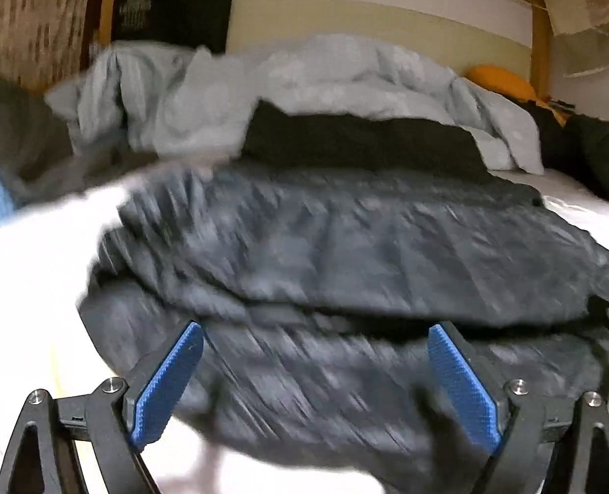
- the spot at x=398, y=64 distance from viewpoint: 686mm
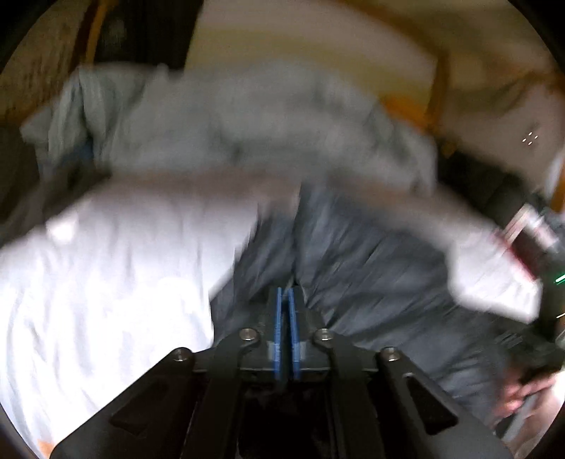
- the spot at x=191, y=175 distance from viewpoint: 415mm
